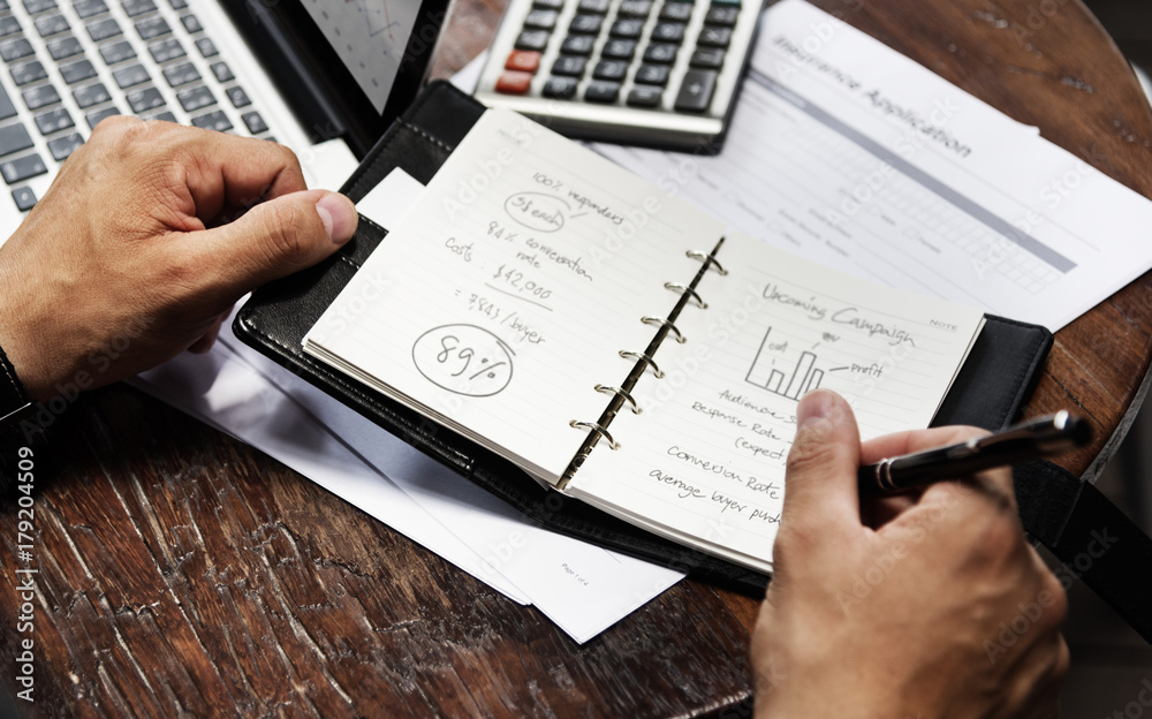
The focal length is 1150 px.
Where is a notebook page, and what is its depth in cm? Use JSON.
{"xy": [515, 289], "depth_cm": 43.8}
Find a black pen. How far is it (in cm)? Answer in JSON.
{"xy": [976, 455], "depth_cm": 33.9}
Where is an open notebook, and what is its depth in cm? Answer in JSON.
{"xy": [626, 335], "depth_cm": 43.6}
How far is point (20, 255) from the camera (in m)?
0.434
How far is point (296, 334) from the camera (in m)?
0.420
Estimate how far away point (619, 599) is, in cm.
41.0
